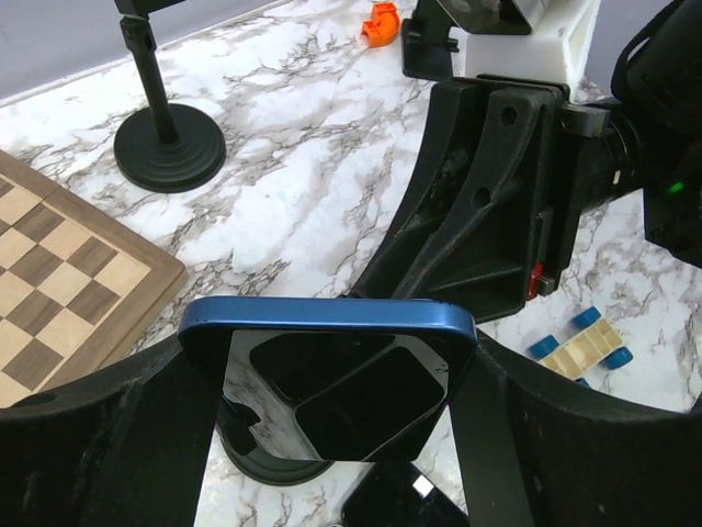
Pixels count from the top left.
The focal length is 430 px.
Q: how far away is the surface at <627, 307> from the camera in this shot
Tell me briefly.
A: Estimated at 0.476m.
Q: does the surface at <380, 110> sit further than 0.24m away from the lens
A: Yes
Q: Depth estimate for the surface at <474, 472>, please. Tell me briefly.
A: 0.110m from the camera.
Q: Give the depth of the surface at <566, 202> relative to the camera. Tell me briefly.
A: Close to 0.183m.
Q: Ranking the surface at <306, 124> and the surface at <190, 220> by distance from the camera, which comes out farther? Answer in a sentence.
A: My answer is the surface at <306, 124>.
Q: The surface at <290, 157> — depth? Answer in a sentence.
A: The depth is 0.486m.
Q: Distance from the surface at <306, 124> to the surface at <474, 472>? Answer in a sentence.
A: It's about 0.468m.
